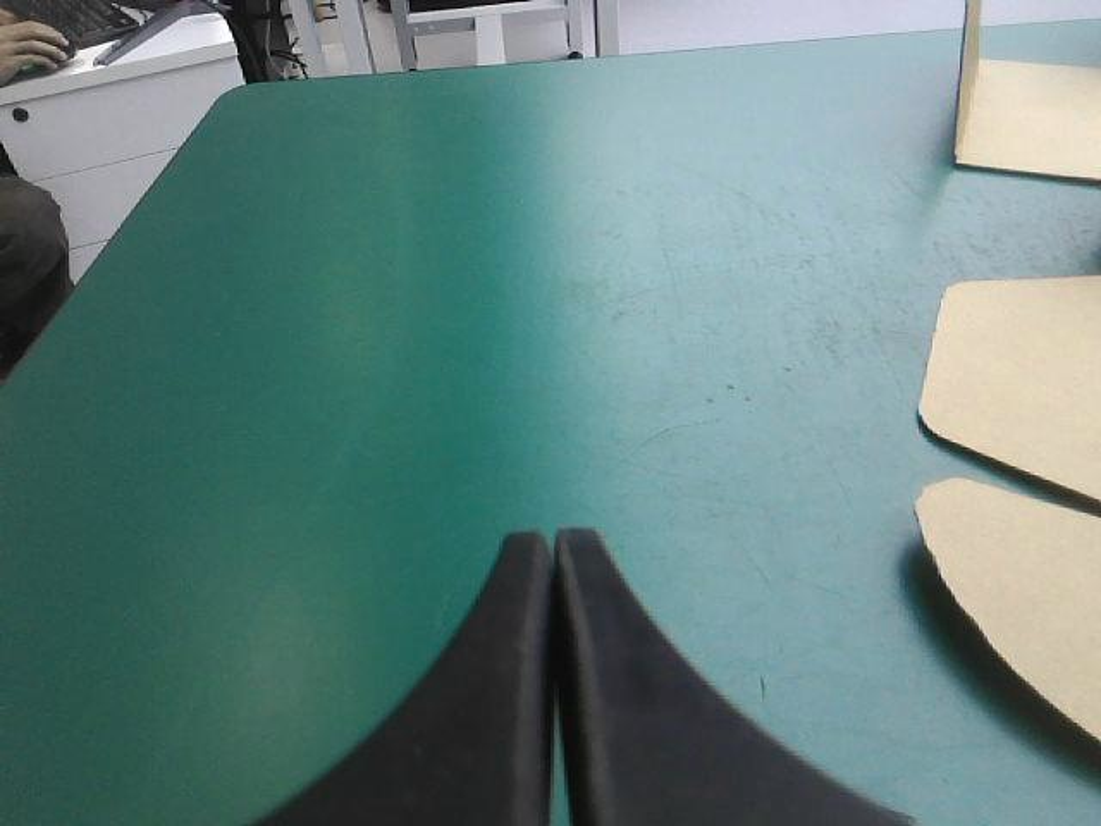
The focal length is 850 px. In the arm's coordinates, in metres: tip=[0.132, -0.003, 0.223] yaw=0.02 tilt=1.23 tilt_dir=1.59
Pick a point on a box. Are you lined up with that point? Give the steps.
Box: at (1015, 369)
Spot straight below the gripper: below the picture
Error right in the picture ≈ 0.212 m
Error up in the picture ≈ 0.219 m
Picture right, in the arm's axes = (cos(yaw), sin(yaw)) = (cos(0.02), sin(0.02)) = (1.000, 0.020)
Picture up, in the arm's axes = (-sin(yaw), cos(yaw)) = (-0.020, 1.000)
Move = error right · picture right + error up · picture up = 0.212 · (1.000, 0.020) + 0.219 · (-0.020, 1.000) = (0.208, 0.223) m
Target = tip + move = (0.132, -0.003) + (0.208, 0.223) = (0.340, 0.220) m
Distance to move = √(0.208² + 0.223²) = 0.305 m
Lined up (within 0.02 m)? 0.305 ≥ 0.02, so no
